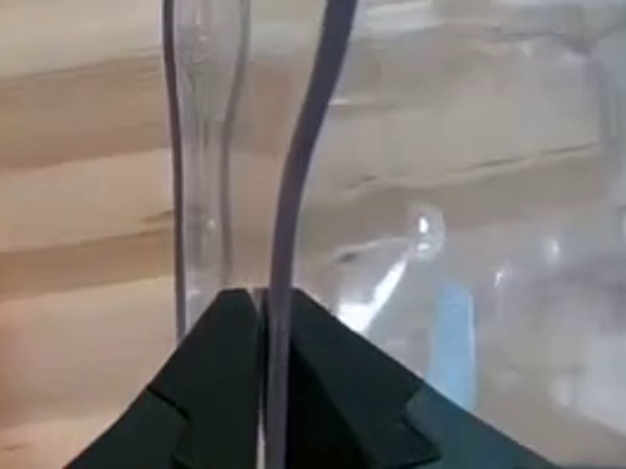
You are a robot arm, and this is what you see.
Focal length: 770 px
- How far does the camera sit from the surface at (581, 89)?
- 11.2 inches
- Taking 20 inches as the threshold, is the surface at (522, 351) beyond it from the camera? (yes/no)
- no
- Say how far the surface at (581, 89) is from the surface at (522, 351).
- 3.7 inches
- Give me the range from the camera to the surface at (446, 141).
- 10.9 inches
- What distance separates the surface at (391, 151) from the camera?
- 10.8 inches
- please estimate depth for the surface at (8, 22)
- 10.1 inches
- What's the depth of the surface at (91, 298) in this frame?
- 10.6 inches
- How far from the camera would you say the surface at (477, 229) is?
- 11.0 inches
